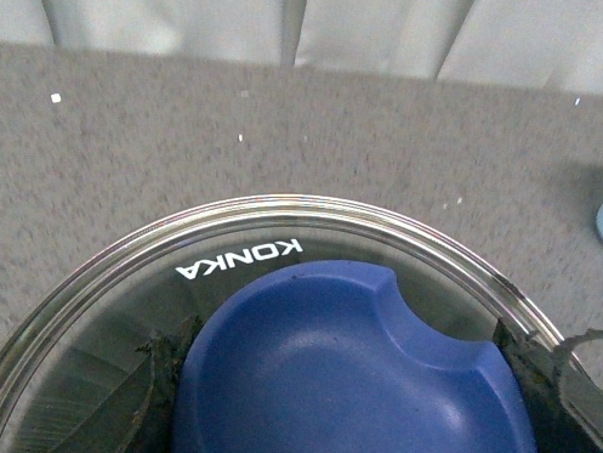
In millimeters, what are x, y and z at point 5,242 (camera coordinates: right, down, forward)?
(-166, 9, 269)

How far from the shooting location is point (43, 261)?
0.866 ft

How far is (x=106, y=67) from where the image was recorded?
38.1 centimetres

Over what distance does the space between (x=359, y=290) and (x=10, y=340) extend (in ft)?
0.31

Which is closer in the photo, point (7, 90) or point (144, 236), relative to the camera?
point (144, 236)

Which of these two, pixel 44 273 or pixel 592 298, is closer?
pixel 44 273

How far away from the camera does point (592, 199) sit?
348mm

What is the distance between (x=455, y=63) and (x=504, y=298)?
310mm

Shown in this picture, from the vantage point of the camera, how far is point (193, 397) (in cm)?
7.4

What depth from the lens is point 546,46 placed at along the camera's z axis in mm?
395

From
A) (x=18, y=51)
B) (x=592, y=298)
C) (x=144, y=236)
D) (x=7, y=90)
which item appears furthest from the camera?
(x=18, y=51)

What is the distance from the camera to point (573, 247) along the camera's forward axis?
0.32 meters

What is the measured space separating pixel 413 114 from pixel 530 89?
0.410ft

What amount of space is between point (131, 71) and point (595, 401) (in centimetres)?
38.6

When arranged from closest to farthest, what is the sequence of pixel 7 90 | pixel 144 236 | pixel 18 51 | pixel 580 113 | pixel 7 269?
pixel 144 236
pixel 7 269
pixel 7 90
pixel 18 51
pixel 580 113

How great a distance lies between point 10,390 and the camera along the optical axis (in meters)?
0.12

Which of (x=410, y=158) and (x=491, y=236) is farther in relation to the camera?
(x=410, y=158)

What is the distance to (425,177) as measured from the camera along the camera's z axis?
34.3 centimetres

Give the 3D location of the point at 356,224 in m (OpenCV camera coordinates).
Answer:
(0.018, -0.001, 0.158)

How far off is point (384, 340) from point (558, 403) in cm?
2.9

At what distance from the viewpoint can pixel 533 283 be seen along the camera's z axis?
0.964 feet

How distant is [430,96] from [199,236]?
0.31 m

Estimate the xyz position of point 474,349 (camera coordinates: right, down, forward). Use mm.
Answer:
(30, 21, 82)
